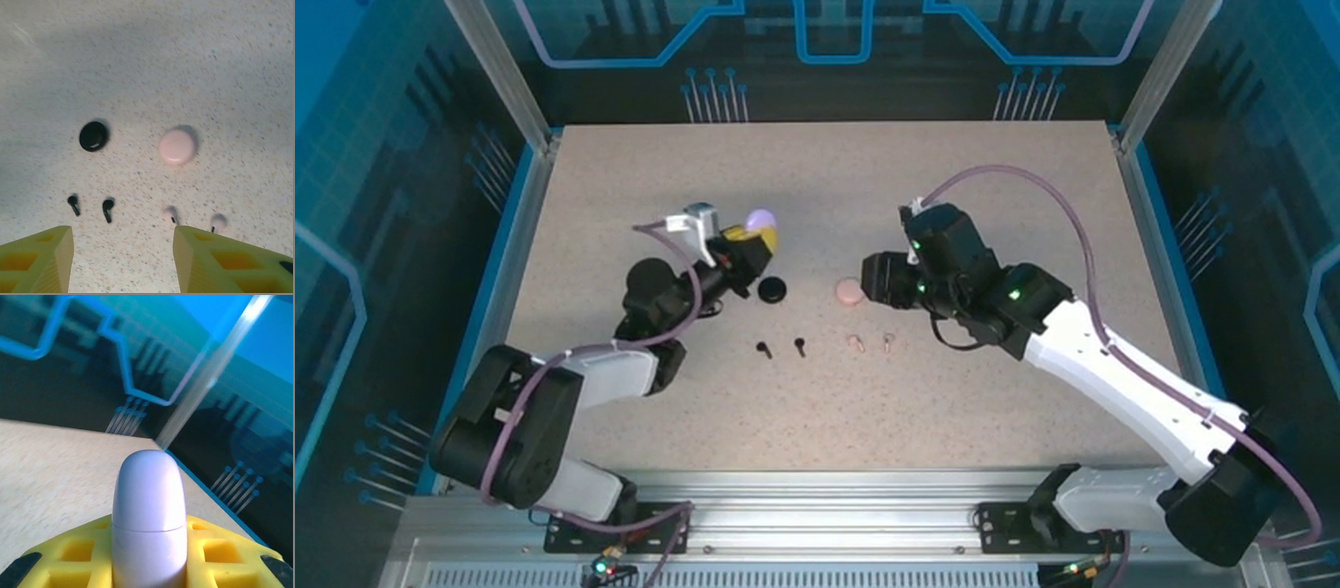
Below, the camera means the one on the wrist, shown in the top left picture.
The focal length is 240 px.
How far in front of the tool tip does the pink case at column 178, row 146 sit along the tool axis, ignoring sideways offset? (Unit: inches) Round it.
8 inches.
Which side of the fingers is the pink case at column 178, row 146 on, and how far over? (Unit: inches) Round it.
Right by 3 inches.
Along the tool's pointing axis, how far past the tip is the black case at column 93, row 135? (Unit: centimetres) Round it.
27 centimetres.
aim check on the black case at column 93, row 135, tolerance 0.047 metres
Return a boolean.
False
